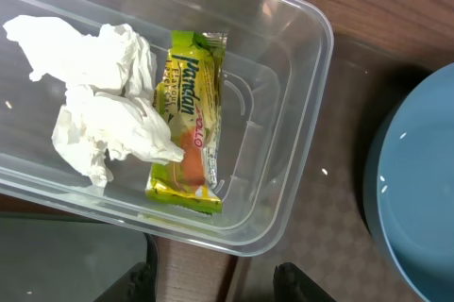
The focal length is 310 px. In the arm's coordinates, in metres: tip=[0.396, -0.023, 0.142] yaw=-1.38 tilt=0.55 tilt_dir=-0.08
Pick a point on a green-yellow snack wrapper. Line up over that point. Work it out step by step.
Green-yellow snack wrapper: pixel (182, 182)
Spot straight below the gripper: (194, 250)
Error right in the picture ≈ -0.001 m
Error up in the picture ≈ 0.034 m
Picture right, in the arm's axes = (cos(yaw), sin(yaw)) = (cos(-1.38), sin(-1.38)) = (0.190, -0.982)
Picture up, in the arm's axes = (-sin(yaw), cos(yaw)) = (0.982, 0.190)
Move = error right × picture right + error up × picture up = -0.001 × (0.190, -0.982) + 0.034 × (0.982, 0.190) = (0.033, 0.007) m
Target = tip + move = (0.396, -0.023) + (0.033, 0.007) = (0.429, -0.016) m
Length of the move = √(0.033² + 0.007²) = 0.034 m
Already lined up (within 0.02 m)? 0.034 ≥ 0.02, so no
